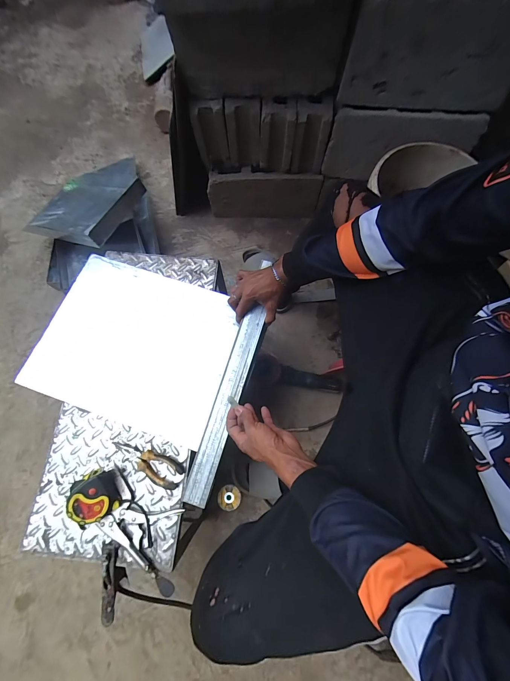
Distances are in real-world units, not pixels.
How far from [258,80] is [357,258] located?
699mm

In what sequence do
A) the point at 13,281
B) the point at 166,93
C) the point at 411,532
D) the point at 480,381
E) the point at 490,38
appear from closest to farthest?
the point at 480,381 → the point at 411,532 → the point at 490,38 → the point at 13,281 → the point at 166,93

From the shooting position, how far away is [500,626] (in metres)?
0.20

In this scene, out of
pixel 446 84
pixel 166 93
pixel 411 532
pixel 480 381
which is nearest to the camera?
pixel 480 381

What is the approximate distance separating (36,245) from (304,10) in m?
1.14

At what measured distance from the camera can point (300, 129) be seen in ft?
2.67

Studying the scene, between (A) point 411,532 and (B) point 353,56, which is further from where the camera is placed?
(B) point 353,56

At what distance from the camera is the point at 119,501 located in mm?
545

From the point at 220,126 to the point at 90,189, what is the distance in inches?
21.86

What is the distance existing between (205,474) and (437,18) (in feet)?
3.48

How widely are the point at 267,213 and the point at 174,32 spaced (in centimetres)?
56.6

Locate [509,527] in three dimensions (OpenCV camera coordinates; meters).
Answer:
(0.244, 0.179, 0.267)

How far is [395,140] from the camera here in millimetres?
810

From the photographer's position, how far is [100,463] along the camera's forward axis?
1.900 feet

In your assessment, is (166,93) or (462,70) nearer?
(462,70)

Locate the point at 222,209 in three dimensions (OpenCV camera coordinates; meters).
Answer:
(-0.129, -0.515, 1.092)

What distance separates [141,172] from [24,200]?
488 millimetres

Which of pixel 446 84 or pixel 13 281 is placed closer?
pixel 446 84

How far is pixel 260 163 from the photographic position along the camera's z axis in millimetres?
930

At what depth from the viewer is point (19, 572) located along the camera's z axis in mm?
783

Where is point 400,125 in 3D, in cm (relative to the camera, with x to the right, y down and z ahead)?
(40.6, -59.9, 77.6)

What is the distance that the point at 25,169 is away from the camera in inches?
47.92

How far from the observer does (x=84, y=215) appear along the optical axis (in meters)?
0.95
